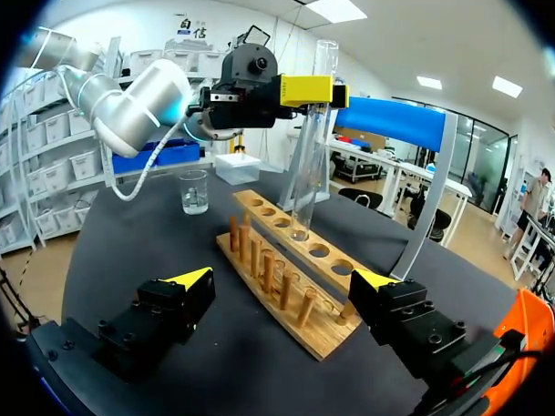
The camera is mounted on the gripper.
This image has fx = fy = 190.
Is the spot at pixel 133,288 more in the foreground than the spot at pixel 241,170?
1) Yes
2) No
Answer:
1
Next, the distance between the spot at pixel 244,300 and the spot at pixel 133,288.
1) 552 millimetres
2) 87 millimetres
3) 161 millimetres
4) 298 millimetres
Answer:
3
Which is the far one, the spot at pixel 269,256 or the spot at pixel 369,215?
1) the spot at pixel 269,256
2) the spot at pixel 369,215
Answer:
2
